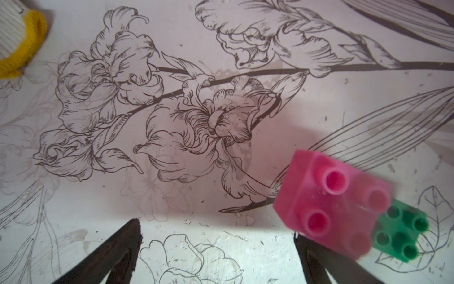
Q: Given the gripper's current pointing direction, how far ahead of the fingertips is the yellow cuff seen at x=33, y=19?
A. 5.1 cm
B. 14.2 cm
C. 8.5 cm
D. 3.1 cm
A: C. 8.5 cm
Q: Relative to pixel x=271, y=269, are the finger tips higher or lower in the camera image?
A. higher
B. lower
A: A. higher
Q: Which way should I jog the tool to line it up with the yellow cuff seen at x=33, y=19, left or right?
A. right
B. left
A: B. left
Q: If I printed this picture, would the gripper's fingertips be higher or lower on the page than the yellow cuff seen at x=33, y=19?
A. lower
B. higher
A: A. lower
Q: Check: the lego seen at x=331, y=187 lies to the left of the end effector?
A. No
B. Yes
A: A. No
